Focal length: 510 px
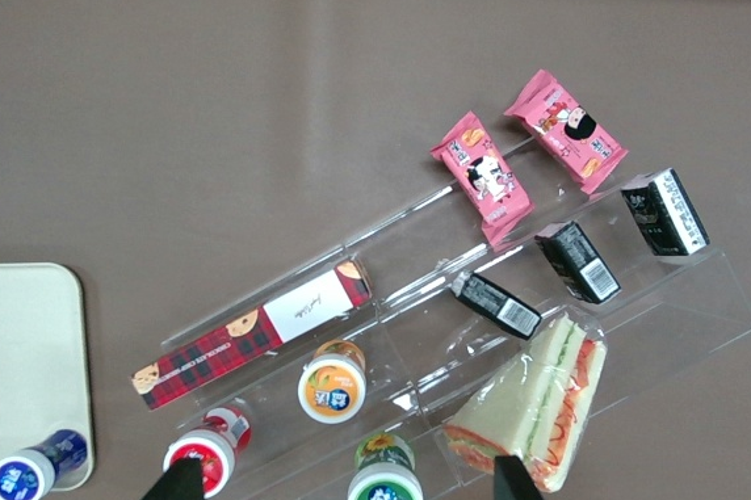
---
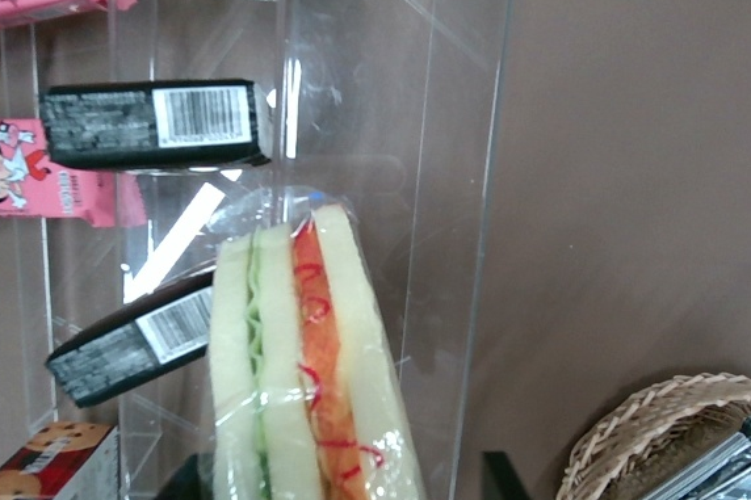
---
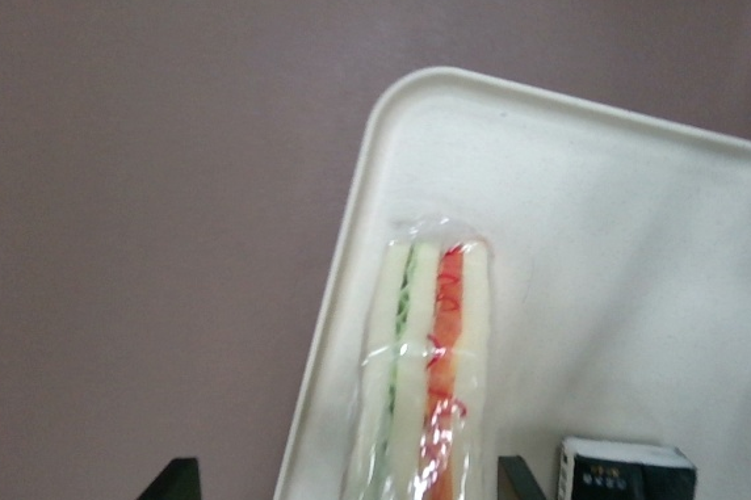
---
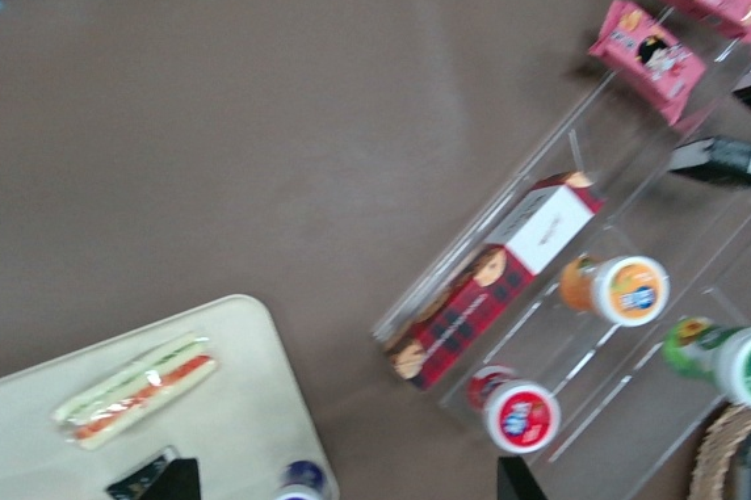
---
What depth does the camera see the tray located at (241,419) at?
approximately 22 in
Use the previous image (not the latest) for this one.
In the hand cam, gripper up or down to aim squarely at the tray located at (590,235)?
up
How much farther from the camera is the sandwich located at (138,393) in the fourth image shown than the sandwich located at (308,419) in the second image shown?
13 in
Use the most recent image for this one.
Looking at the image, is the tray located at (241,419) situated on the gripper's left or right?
left
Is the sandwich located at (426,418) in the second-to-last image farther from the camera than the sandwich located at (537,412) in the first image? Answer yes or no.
no
